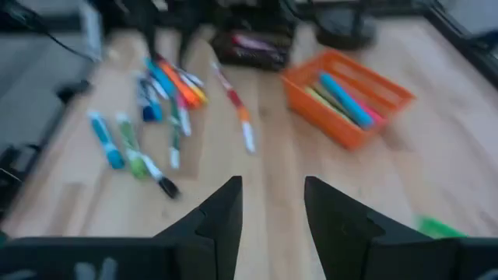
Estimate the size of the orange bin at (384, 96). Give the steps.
Physical span ~ 15.3 cm
Edges: (299, 66), (385, 124)
Span in pixels = sqrt((385 - 299)**2 + (124 - 66)**2) = 104 px
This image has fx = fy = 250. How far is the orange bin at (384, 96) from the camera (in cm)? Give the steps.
Depth = focal length * physical span / span in pixels = 250 * 15.3 / 104 = 36.8 cm
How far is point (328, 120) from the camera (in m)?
0.347
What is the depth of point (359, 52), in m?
0.502
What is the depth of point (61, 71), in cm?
49.8
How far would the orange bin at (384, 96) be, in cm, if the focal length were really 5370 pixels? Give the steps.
Depth = focal length * physical span / span in pixels = 5370 * 15.3 / 104 = 790.0 cm
